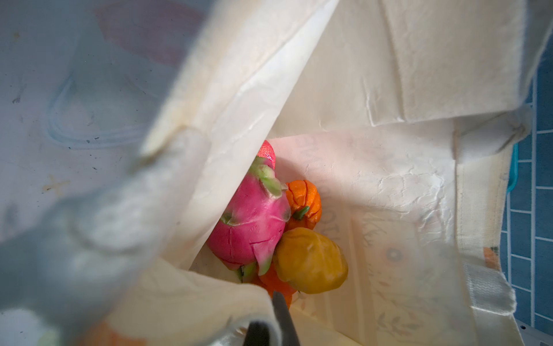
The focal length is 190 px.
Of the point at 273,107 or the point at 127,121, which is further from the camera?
the point at 127,121

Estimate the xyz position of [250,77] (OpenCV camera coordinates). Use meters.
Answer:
(-0.006, -0.033, 0.061)

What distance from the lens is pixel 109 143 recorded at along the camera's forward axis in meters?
0.23

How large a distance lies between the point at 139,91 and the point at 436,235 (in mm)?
395

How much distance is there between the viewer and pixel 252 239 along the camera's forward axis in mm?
119

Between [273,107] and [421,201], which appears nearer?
[273,107]

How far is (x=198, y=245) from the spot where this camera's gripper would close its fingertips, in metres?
0.05

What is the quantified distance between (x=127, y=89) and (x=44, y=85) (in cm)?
7.2

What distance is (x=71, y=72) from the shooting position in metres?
0.21

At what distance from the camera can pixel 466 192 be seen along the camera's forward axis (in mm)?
196

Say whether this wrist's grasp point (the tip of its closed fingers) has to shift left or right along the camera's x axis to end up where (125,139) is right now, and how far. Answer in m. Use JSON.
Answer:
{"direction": "left", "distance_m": 0.175}

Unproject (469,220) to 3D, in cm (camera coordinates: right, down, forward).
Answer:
(21.2, 3.1, 20.5)

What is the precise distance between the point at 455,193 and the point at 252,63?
0.818 feet

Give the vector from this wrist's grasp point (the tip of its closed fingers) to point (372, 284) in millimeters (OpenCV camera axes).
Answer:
(134, 64, 154)

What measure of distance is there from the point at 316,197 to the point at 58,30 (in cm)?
32.6

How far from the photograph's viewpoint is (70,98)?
214 millimetres

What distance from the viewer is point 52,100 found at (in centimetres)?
20.8

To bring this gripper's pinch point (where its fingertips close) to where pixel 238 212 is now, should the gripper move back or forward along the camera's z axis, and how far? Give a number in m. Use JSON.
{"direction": "forward", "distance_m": 0.021}

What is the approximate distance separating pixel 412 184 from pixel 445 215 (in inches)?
1.80

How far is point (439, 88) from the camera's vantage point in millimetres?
93

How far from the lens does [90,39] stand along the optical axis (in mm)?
218

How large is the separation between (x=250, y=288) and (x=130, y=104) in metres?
0.27

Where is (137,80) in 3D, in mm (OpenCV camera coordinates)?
(-161, -123, 235)

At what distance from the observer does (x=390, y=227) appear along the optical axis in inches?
9.83
